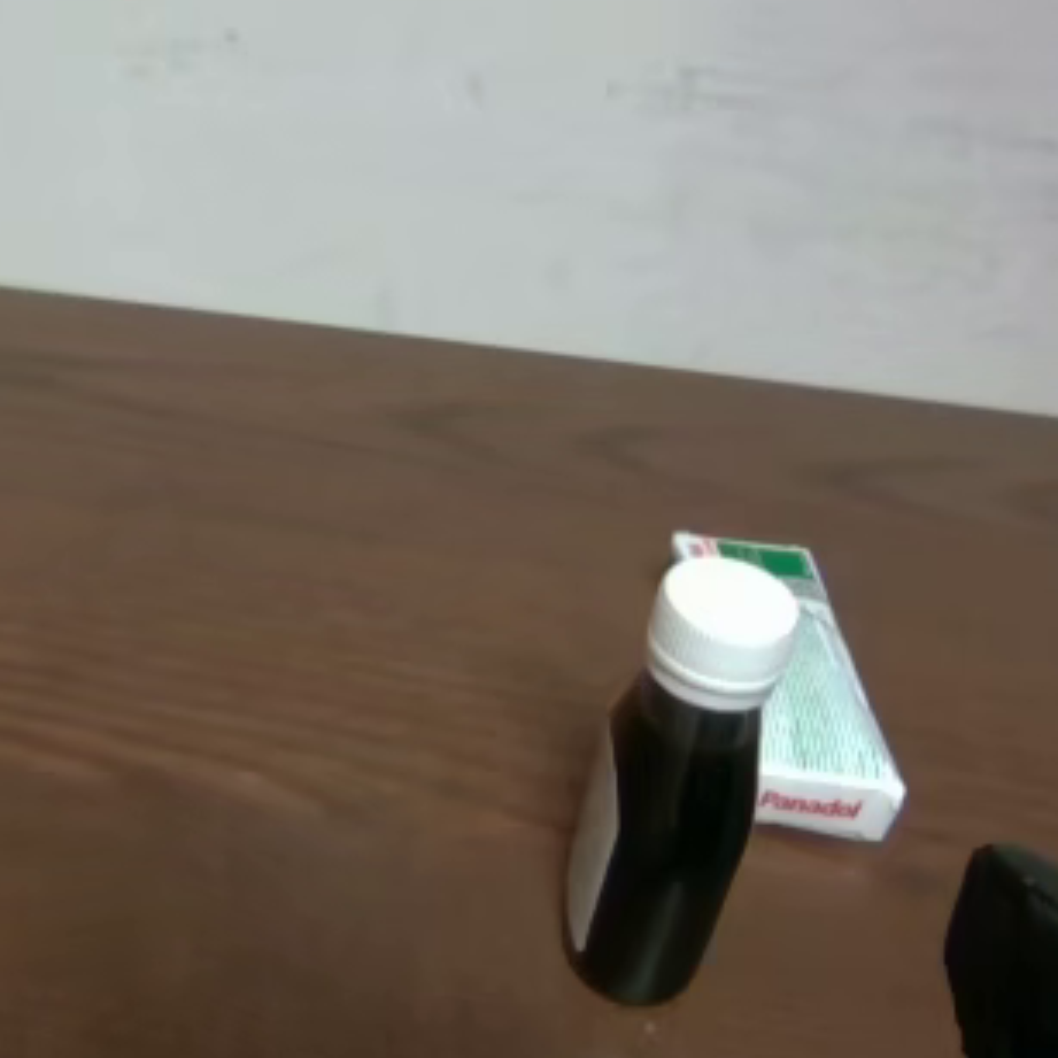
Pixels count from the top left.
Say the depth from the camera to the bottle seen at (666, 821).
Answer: ~24.9 cm
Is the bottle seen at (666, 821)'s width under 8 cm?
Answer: yep
